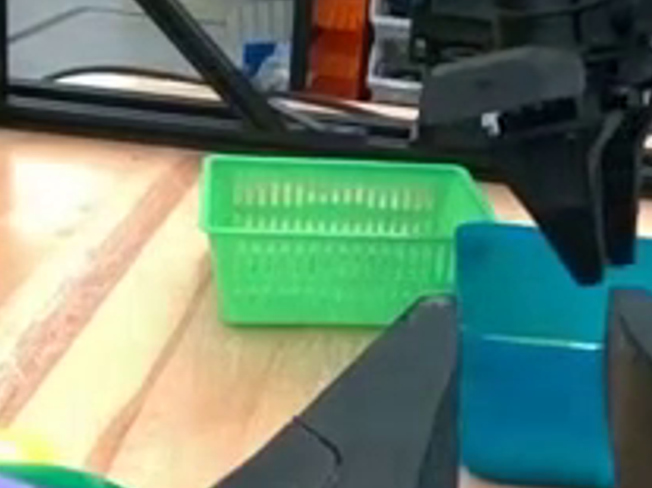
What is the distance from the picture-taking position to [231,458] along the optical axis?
0.421m

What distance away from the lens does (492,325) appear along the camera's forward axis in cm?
49.8

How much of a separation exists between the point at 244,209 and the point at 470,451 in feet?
0.755

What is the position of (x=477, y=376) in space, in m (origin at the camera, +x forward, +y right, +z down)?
(0.389, 0.058, 0.049)

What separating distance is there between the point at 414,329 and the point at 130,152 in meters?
0.658

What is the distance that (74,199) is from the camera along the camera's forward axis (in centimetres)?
64.8

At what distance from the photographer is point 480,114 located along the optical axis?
0.369 meters

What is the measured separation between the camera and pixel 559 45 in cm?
36.2

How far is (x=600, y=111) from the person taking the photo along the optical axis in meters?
0.398

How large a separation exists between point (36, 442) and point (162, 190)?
288 mm

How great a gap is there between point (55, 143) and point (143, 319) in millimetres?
269

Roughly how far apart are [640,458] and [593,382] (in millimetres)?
304

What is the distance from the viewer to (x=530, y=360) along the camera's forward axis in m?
0.383

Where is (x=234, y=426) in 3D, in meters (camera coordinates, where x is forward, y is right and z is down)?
(0.439, -0.037, 0.075)

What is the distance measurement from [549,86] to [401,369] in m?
0.288

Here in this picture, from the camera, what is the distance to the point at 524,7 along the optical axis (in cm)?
37.5

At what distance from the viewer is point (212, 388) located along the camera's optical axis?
18.33 inches

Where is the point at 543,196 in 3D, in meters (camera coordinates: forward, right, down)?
(0.415, 0.089, -0.019)
